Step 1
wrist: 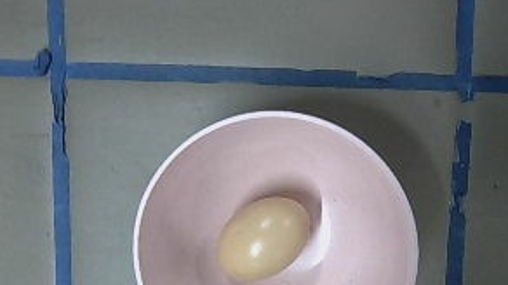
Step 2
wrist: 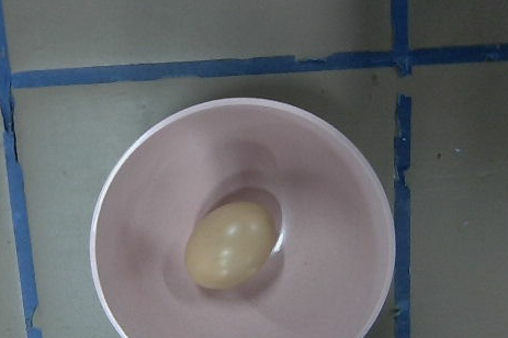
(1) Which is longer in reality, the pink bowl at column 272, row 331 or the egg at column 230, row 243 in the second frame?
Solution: the pink bowl
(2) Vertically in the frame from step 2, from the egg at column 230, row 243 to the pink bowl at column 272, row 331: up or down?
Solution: down
